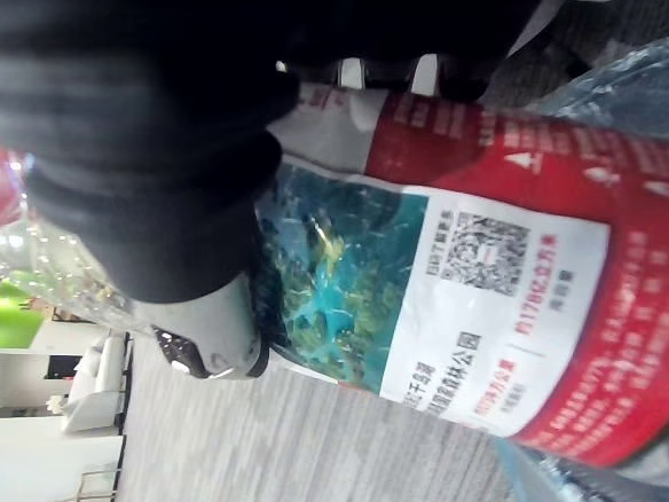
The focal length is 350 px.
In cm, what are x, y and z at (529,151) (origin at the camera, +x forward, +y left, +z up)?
(7.3, -4.0, 2.0)

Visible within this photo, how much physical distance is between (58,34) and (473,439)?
1.789 feet

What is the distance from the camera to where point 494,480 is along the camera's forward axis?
42.6 cm

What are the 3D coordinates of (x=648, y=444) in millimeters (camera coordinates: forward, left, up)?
(73, -66, -40)

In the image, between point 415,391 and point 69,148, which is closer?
point 69,148

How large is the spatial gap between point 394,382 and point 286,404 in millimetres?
922

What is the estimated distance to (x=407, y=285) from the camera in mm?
71

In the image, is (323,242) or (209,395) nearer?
(323,242)

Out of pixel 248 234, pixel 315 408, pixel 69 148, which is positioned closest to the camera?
pixel 69 148

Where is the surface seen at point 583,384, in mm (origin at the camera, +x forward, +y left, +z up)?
(70, -49, -26)

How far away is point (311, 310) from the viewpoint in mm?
79

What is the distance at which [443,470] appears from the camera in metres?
0.486

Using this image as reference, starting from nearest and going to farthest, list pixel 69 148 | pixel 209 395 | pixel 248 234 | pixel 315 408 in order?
1. pixel 69 148
2. pixel 248 234
3. pixel 315 408
4. pixel 209 395

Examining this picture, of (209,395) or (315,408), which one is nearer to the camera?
(315,408)

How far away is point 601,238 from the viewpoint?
66 millimetres

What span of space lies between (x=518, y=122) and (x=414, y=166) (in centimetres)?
2.9

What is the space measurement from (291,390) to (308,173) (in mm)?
924

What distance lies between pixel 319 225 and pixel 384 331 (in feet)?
0.088

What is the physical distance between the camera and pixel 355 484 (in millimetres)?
631

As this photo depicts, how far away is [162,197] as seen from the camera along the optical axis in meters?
0.048

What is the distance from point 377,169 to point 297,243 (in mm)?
23

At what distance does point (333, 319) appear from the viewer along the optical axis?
0.078 meters

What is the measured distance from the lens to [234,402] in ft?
4.097
